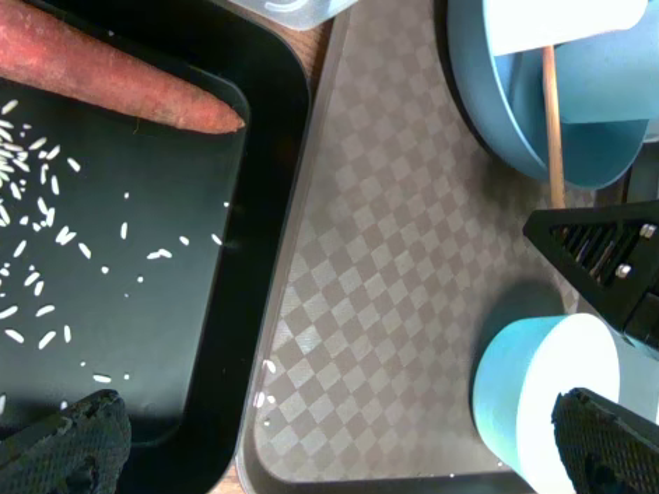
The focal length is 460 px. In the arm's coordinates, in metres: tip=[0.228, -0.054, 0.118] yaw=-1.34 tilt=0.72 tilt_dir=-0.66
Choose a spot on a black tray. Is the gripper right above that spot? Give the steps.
Black tray: at (200, 170)
Where the gripper would land: (176, 323)
Error right in the image ≈ 0.010 m
Error up in the image ≈ 0.066 m
Image right, in the arm's axes = (cos(yaw), sin(yaw)) = (cos(-1.34), sin(-1.34)) = (0.229, -0.973)
Image up, in the arm's axes = (-sin(yaw), cos(yaw)) = (0.973, 0.229)
Move = error right × image right + error up × image up = 0.010 × (0.229, -0.973) + 0.066 × (0.973, 0.229) = (0.067, 0.005) m
Goal = tip + move = (0.228, -0.054) + (0.067, 0.005) = (0.295, -0.049) m
Length of the move = √(0.067² + 0.005²) = 0.067 m
Lined up (within 0.02 m)? 0.067 ≥ 0.02, so no
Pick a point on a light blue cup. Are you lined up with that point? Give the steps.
Light blue cup: at (551, 356)
Where the gripper would land: (176, 323)
Error right in the image ≈ 0.210 m
Error up in the image ≈ -0.032 m
Image right, in the arm's axes = (cos(yaw), sin(yaw)) = (cos(-1.34), sin(-1.34)) = (0.229, -0.973)
Image up, in the arm's axes = (-sin(yaw), cos(yaw)) = (0.973, 0.229)
Move = error right × image right + error up × image up = 0.210 × (0.229, -0.973) + (-0.032) × (0.973, 0.229) = (0.017, -0.212) m
Goal = tip + move = (0.228, -0.054) + (0.017, -0.212) = (0.245, -0.266) m
Length of the move = √(0.017² + (-0.212)²) = 0.213 m
Lined up (within 0.02 m)? 0.213 ≥ 0.02, so no
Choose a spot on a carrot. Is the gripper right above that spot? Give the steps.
Carrot: at (2, 37)
Where the gripper would land: (176, 323)
Error right in the image ≈ -0.060 m
Error up in the image ≈ 0.099 m
Image right, in the arm's axes = (cos(yaw), sin(yaw)) = (cos(-1.34), sin(-1.34)) = (0.229, -0.973)
Image up, in the arm's axes = (-sin(yaw), cos(yaw)) = (0.973, 0.229)
Move = error right × image right + error up × image up = -0.060 × (0.229, -0.973) + 0.099 × (0.973, 0.229) = (0.083, 0.081) m
Goal = tip + move = (0.228, -0.054) + (0.083, 0.081) = (0.311, 0.027) m
Length of the move = √(0.083² + 0.081²) = 0.116 m
Lined up (within 0.02 m)? 0.116 ≥ 0.02, so no
